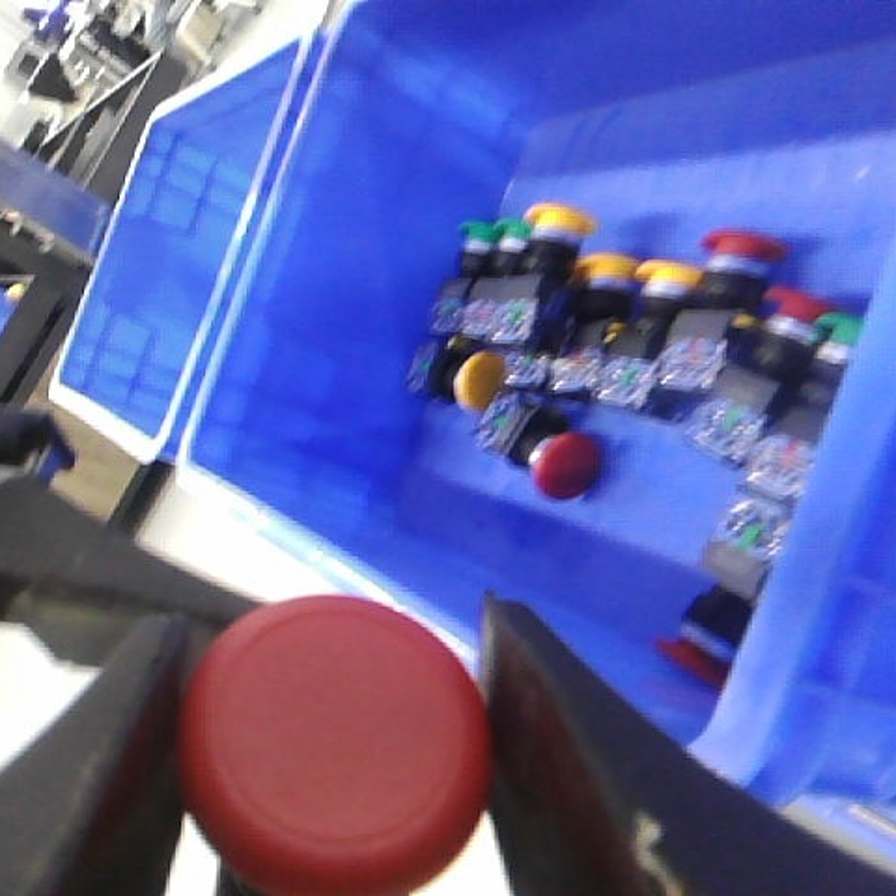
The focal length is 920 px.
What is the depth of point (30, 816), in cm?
7.2
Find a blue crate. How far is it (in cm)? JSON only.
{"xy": [129, 374], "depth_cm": 97.1}
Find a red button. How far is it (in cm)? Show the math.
Pixel: (333, 738)
Opposite edges: (180, 746), (488, 746)
Span in pixels = 488 − 180 = 308 px
Actual span ≈ 3.2 cm
Depth = focal length × actual span / span in pixels = 920 × 3.2 / 308 = 9.6 cm
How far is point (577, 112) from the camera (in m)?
0.604
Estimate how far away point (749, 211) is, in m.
0.463
